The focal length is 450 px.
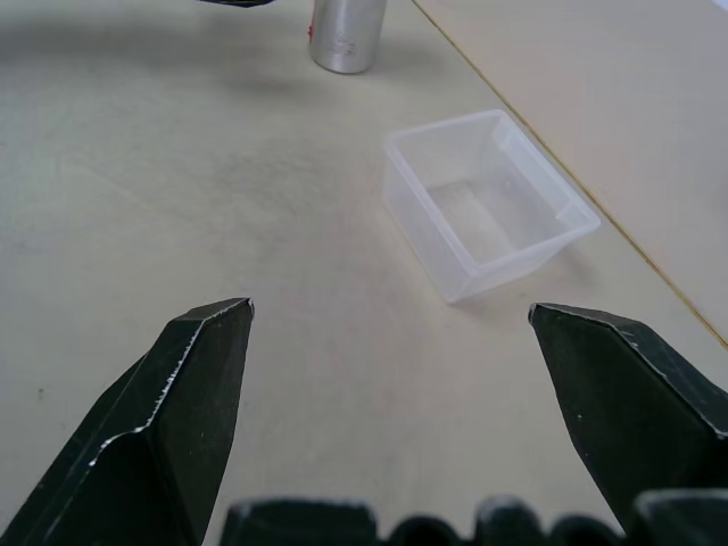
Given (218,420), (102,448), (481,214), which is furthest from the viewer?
(481,214)

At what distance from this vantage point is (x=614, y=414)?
0.07 metres

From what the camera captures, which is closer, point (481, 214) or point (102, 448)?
point (102, 448)

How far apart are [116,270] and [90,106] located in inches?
4.88

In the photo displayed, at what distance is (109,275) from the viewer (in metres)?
0.21

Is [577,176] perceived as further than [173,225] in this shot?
Yes

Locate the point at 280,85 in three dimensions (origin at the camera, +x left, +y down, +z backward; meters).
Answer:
(0.052, -0.131, -0.317)

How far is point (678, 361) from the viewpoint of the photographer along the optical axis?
68 millimetres

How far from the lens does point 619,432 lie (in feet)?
0.24

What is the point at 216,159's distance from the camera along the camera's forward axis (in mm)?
268

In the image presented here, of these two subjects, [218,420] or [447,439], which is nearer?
[218,420]

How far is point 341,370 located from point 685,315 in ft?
0.70

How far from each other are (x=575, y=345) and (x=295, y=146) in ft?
0.77

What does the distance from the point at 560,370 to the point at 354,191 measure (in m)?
0.20

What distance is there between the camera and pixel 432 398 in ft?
0.68

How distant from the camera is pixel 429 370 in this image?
0.708 ft

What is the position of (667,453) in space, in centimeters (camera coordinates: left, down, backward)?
(-4.5, 2.6, -6.4)

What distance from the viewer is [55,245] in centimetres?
21.9

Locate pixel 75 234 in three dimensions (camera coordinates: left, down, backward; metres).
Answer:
(0.138, -0.019, -0.223)

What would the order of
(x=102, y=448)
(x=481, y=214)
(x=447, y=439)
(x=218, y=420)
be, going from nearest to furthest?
(x=102, y=448)
(x=218, y=420)
(x=447, y=439)
(x=481, y=214)

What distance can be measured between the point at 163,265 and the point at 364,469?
13.5 centimetres

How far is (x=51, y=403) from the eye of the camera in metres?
0.18

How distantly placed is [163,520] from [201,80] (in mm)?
302
